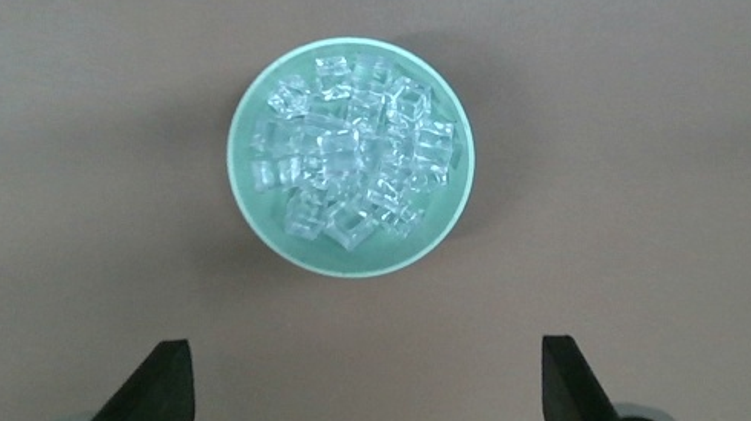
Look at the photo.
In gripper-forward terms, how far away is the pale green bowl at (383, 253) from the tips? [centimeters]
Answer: 17.8
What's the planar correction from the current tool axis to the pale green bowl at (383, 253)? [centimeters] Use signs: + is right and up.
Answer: [-0.1, -3.1]
